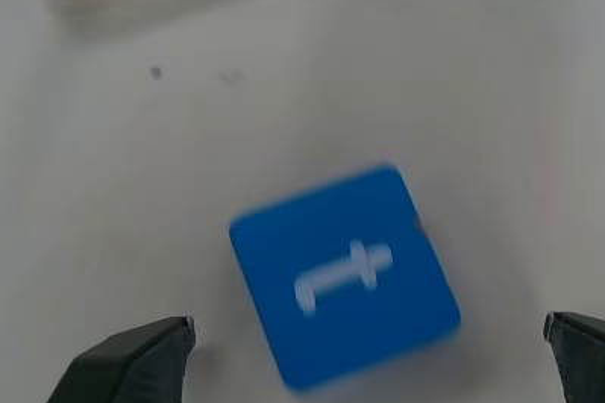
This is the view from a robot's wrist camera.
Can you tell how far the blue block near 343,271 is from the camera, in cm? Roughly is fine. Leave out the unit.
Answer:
11
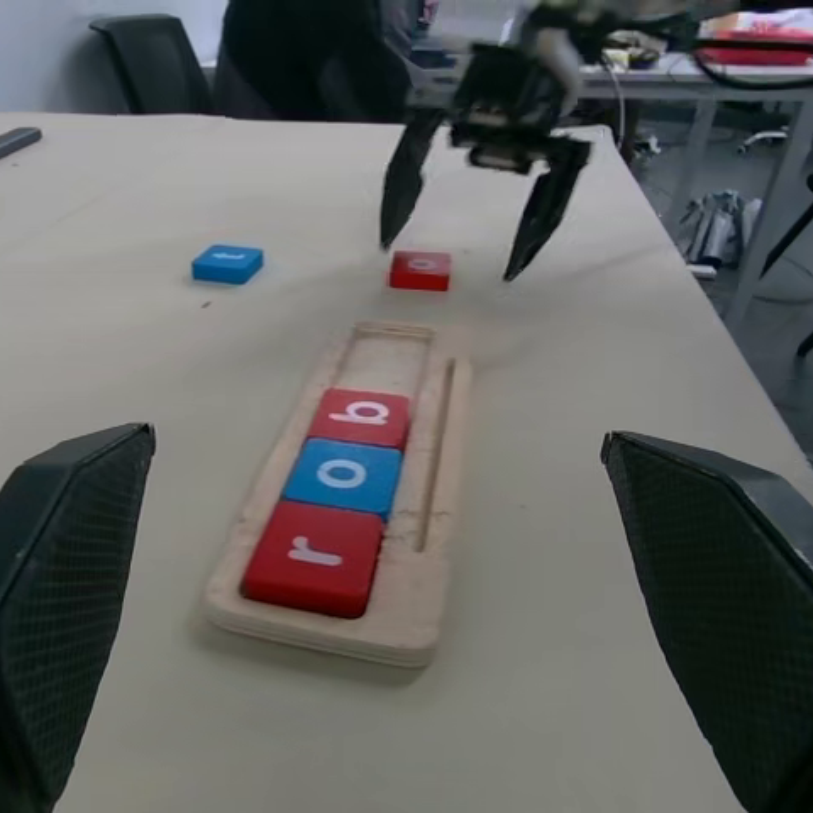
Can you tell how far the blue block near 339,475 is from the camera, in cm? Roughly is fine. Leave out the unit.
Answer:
22
